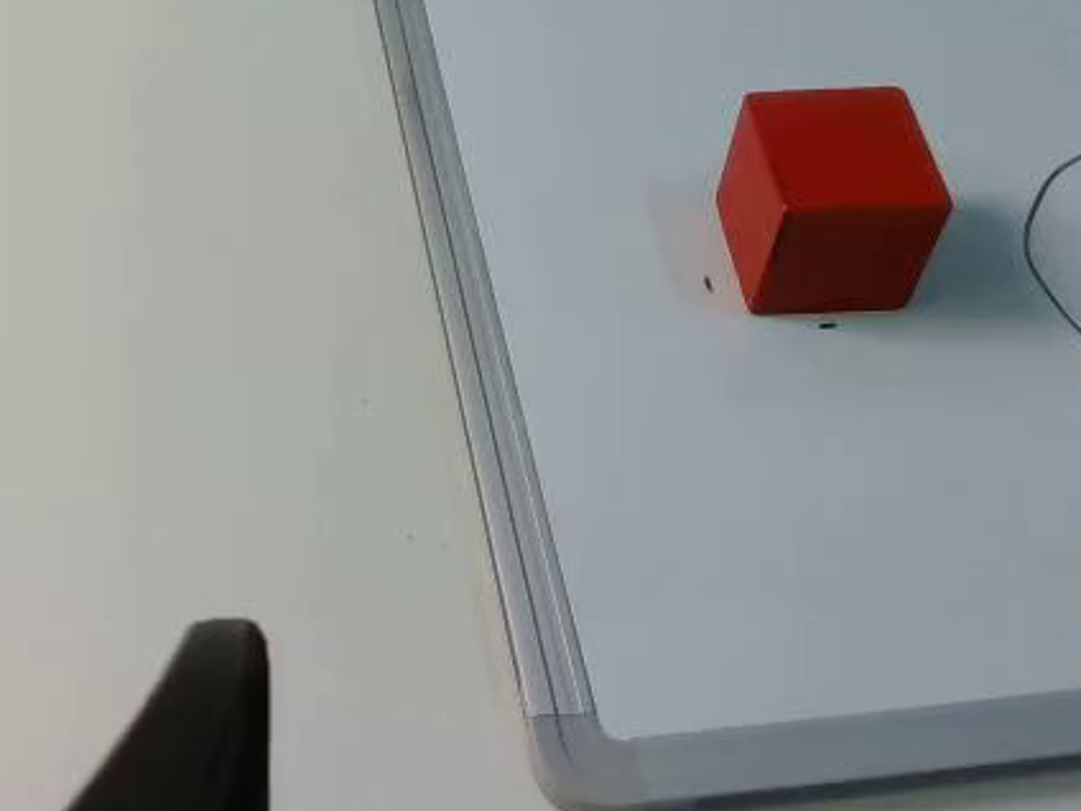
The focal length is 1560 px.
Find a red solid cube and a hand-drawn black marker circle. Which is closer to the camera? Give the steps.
Red solid cube: at (834, 202), depth ≈ 44.7 cm
Hand-drawn black marker circle: at (1028, 251), depth ≈ 50.4 cm
Depths: 44.7 < 50.4
Closer: red solid cube
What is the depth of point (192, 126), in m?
0.548
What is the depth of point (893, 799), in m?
0.395
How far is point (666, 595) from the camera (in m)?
0.424
